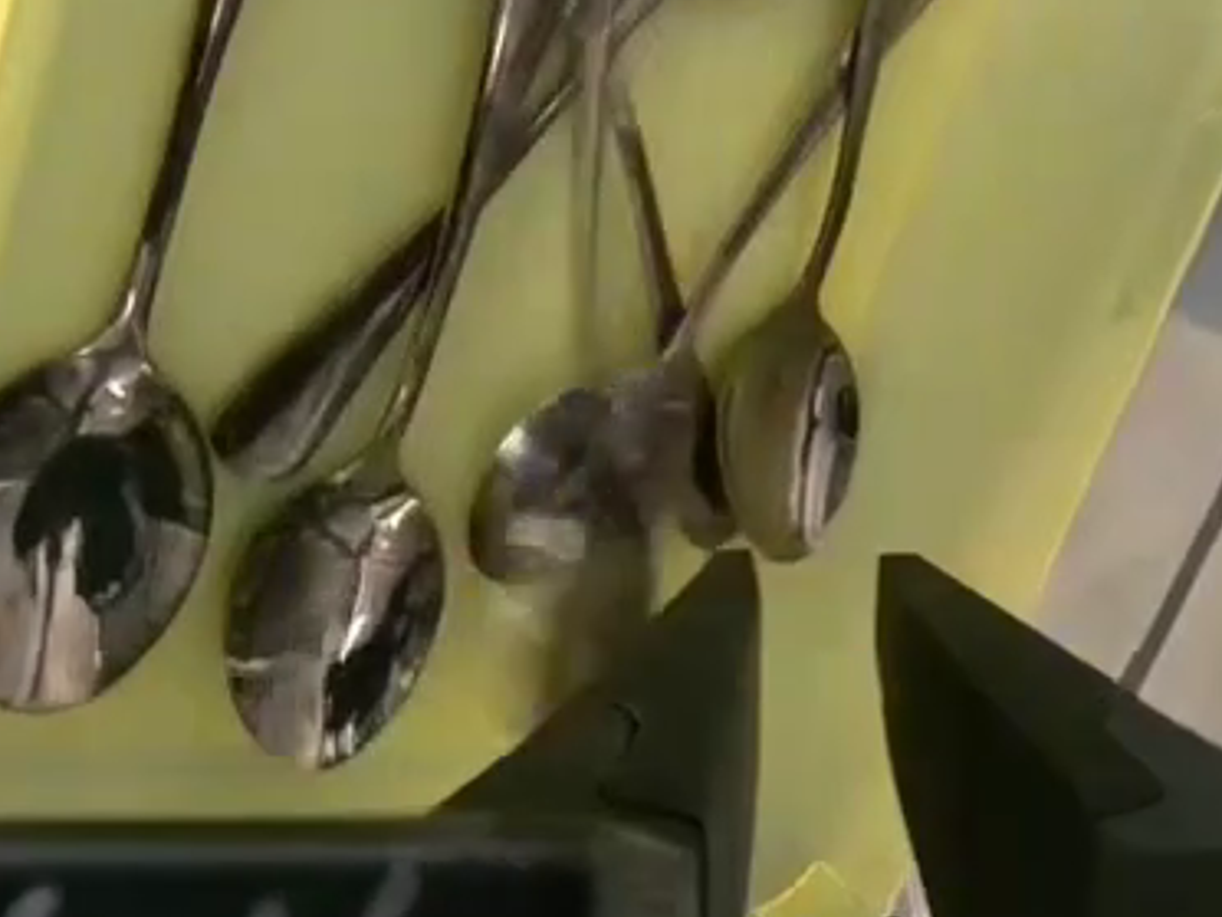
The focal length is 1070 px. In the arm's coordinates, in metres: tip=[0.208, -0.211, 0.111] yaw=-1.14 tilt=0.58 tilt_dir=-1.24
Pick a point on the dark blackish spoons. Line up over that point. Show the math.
Dark blackish spoons: at (326, 514)
Going straight down, the gripper lands at: (443, 311)
Gap right in the image ≈ -0.027 m
Gap up in the image ≈ -0.033 m
Image right, in the arm's axes = (cos(yaw), sin(yaw)) = (cos(-1.14), sin(-1.14)) = (0.418, -0.909)
Image up, in the arm's axes = (-sin(yaw), cos(yaw)) = (0.909, 0.418)
Move = gap right × image right + gap up × image up = -0.027 × (0.418, -0.909) + (-0.033) × (0.909, 0.418) = (-0.041, 0.011) m
Target = tip + move = (0.208, -0.211) + (-0.041, 0.011) = (0.167, -0.200) m
Distance to move = √((-0.041)² + 0.011²) = 0.042 m
Already lined up (within 0.02 m)? 0.042 ≥ 0.02, so no
